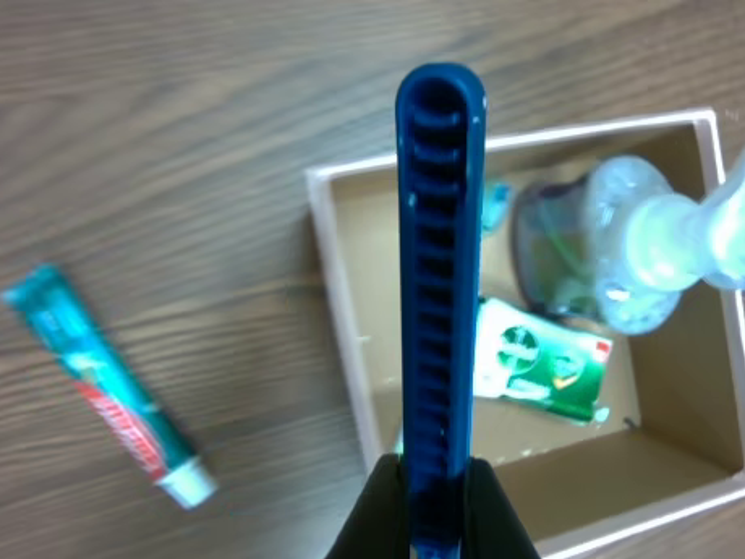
Prompt: Along the gripper's pointing direction, how far is the fingertip plane from the box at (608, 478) (centimetres)? Return JSON.
Response: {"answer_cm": 15.3}

Prompt: how far forward along the gripper's axis is the green soap packet at (543, 358) relative to the finger tips
I need it in centimetres. Return JSON.
Response: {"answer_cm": 19.0}

Prompt: The toothpaste tube at (42, 298) is how far from the camera (centimetres)? Return JSON.
Response: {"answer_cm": 26.7}

Prompt: Which way should the end effector shift to line up with the toothpaste tube at (42, 298), left or right? Return JSON.
Response: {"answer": "left"}

Prompt: From the jaws, how far left or right is the box (centimetres)? Return JSON. Use signs: + is left.
Response: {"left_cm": -9.5}

Prompt: With respect to the gripper, is the green soap packet at (543, 358) located on the left or on the right? Return JSON.
Response: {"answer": "right"}

